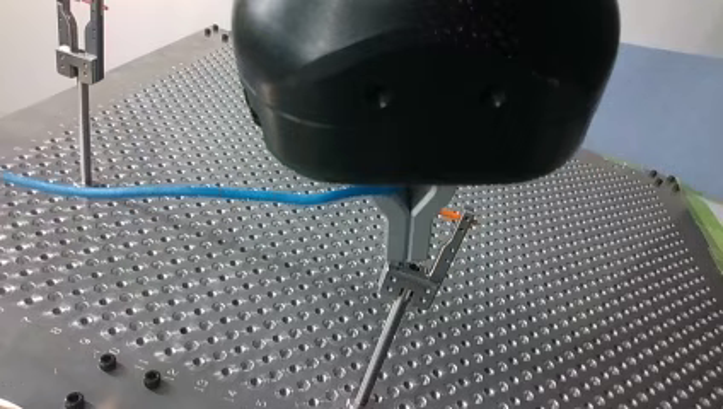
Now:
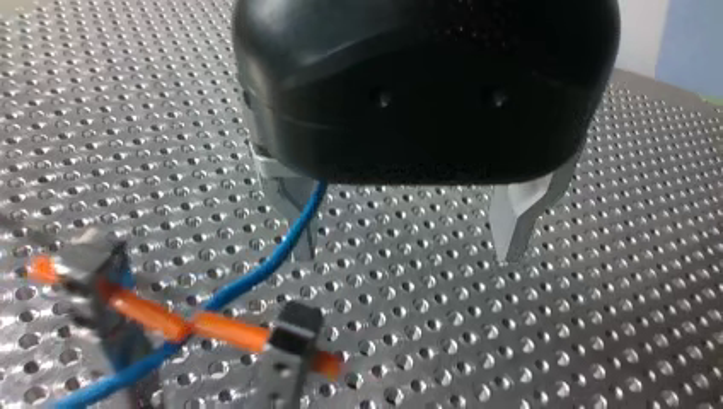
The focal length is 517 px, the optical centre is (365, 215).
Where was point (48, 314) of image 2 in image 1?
[233, 277]
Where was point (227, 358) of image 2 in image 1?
[337, 301]
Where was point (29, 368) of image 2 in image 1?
[233, 304]
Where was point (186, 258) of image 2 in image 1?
[298, 250]
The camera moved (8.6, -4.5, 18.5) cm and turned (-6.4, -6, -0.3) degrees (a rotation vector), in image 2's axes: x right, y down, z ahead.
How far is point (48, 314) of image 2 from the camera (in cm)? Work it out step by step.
In image 1: (233, 277)
Lens distortion: small
Corrected for the turn = (233, 277) rotated by (6.4, 6, 0.3) degrees = (290, 218)
Disparity in x = 290 − 48 = 242 px
Pixels from centre = 290 − 365 = -75 px
Depth = (focal length × move right − pixels from centre × move ahead) / disparity = (517 × 8.6 − (-75) × 18.5) / 242 = (4446.2 − (-1387.5)) / 242 = 5833.7 / 242 = 24.1 cm
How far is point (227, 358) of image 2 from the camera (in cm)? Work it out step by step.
In image 1: (337, 301)
Lens distortion: small
Corrected for the turn = (337, 301) rotated by (6.4, 6, 0.3) degrees = (391, 242)
Disparity in x = 391 − 227 = 164 px
Pixels from centre = 391 − 365 = 26 px
Depth = (focal length × move right − pixels from centre × move ahead) / disparity = (517 × 8.6 − 26 × 18.5) / 164 = (4446.2 − 481) / 164 = 3965.2 / 164 = 24.2 cm
